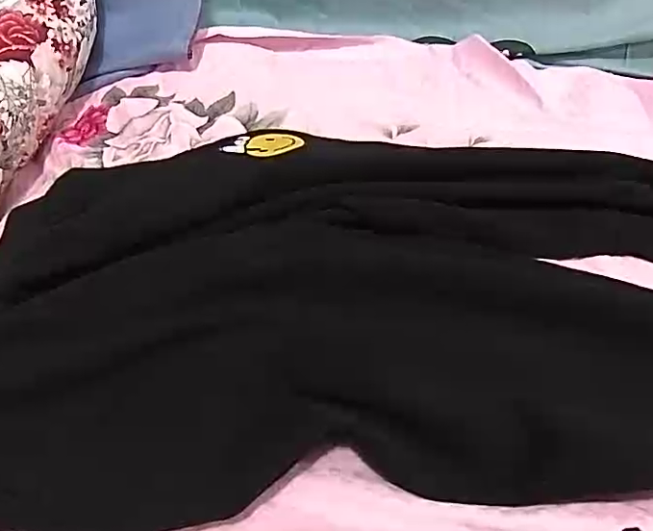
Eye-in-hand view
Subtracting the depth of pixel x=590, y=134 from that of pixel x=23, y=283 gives -18.8 centimeters.
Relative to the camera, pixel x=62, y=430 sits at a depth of 23.8 centimeters.
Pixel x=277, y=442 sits 24.4 centimeters from the camera.
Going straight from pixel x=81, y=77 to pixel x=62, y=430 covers 41.1 centimeters.
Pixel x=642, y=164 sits 41.9 centimeters from the camera.
